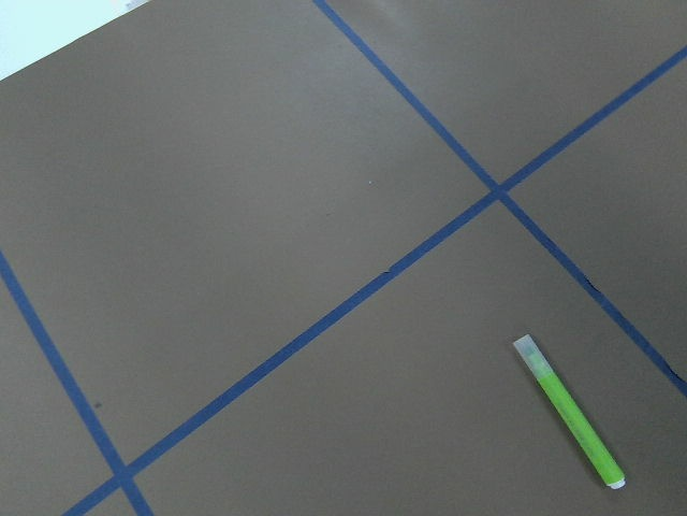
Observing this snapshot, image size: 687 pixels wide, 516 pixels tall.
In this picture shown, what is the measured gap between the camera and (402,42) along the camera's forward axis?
53.2 cm

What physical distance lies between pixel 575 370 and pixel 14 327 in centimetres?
48.3

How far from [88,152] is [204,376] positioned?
0.248 m

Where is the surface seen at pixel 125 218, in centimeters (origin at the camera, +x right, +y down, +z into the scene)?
(-20.2, -3.8, 46.0)

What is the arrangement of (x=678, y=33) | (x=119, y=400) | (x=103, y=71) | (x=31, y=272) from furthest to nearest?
(x=678, y=33)
(x=103, y=71)
(x=31, y=272)
(x=119, y=400)

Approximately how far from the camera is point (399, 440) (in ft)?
1.329

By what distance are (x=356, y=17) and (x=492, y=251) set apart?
294 mm

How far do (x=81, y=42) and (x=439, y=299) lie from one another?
454 mm

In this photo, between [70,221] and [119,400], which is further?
[70,221]

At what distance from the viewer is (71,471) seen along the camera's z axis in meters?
0.391

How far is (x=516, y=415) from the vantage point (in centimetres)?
41.3

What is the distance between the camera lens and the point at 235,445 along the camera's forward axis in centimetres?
40.1

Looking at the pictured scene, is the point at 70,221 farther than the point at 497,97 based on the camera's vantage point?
No

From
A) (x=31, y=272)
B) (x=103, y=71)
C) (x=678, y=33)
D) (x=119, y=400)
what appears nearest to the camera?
(x=119, y=400)

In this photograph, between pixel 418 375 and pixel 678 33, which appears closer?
pixel 418 375

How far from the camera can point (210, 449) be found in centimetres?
39.9

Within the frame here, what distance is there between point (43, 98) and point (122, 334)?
26.3 centimetres

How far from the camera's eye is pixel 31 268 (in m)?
0.443

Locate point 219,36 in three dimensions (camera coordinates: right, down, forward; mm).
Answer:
(-132, -238, 529)

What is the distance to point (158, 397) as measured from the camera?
1.348ft

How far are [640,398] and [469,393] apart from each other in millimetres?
145

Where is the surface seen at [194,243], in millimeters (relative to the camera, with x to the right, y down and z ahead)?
(-136, -15, 454)

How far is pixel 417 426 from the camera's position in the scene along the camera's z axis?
0.409 meters
